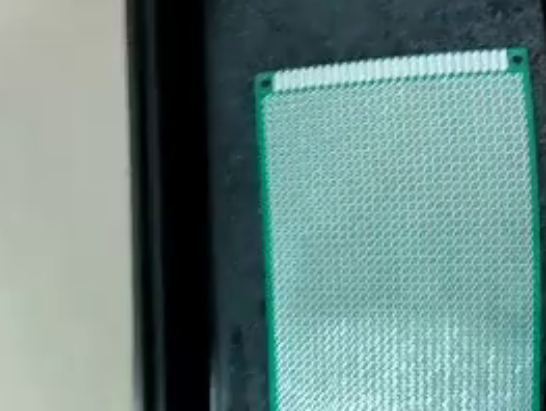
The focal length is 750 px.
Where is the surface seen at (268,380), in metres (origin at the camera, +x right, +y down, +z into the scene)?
(-0.001, 0.055, 0.230)

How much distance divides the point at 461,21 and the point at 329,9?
0.040m

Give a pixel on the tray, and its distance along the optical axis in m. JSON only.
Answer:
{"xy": [165, 239], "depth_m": 0.224}

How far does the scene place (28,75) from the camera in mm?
275

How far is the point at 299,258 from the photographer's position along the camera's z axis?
0.743ft

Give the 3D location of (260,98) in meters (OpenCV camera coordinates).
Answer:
(-0.003, -0.033, 0.232)

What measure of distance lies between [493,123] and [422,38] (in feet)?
0.103

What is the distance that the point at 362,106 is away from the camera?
0.720ft

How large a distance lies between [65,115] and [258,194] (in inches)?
3.37

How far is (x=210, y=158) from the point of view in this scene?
238 millimetres

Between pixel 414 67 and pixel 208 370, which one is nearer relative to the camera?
pixel 414 67

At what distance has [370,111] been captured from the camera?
0.716 ft

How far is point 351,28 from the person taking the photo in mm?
221

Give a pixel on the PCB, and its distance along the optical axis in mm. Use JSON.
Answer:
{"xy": [403, 264], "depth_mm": 214}

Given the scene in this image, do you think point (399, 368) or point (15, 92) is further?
point (15, 92)

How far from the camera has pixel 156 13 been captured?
0.737 feet

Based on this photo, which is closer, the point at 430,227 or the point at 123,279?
the point at 430,227

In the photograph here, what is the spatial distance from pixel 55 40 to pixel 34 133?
0.037 m

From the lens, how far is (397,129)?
215 mm
